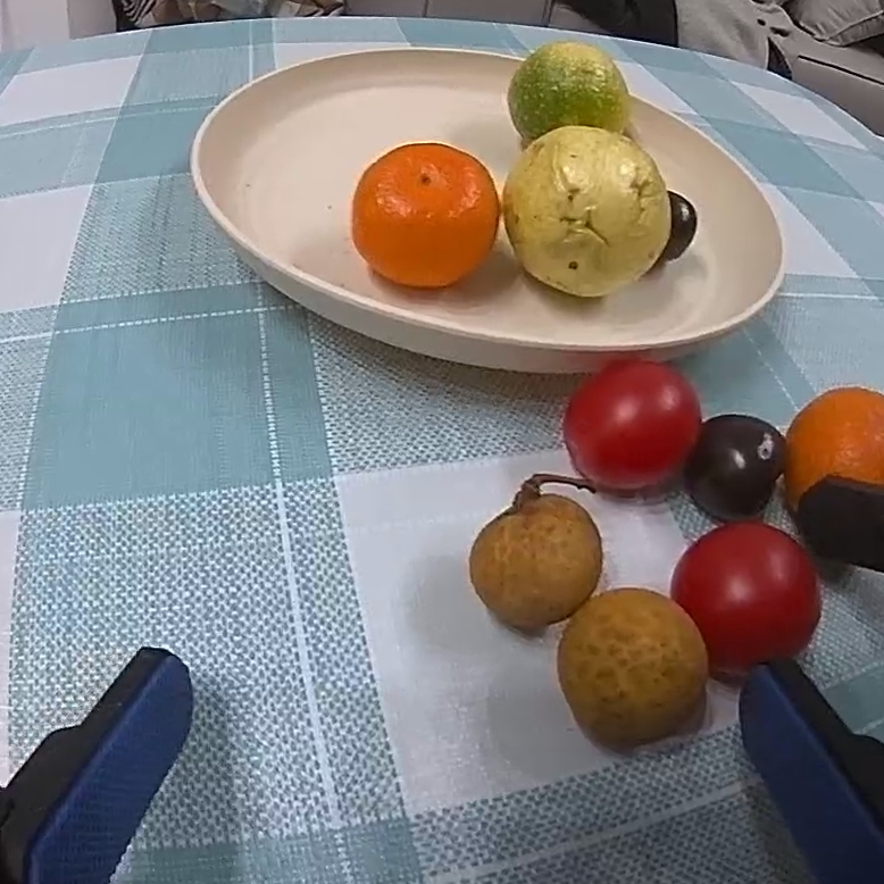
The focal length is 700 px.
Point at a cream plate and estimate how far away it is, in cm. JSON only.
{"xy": [283, 153], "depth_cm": 23.0}
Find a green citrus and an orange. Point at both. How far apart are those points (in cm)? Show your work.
Green citrus: pixel (567, 82), depth ≈ 22.7 cm
Orange: pixel (427, 205), depth ≈ 17.1 cm
Gap across the image ≈ 8.6 cm
Depth gap = 22.7 - 17.1 = 5.6 cm
Straight-line distance = √(gap across the image² + depth gap²) = √(8.6² + 5.6²) = 10.3 cm
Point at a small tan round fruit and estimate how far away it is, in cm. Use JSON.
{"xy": [630, 651], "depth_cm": 11.2}
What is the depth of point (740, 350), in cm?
21.0
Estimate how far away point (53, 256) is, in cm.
19.1
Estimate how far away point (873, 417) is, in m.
0.147
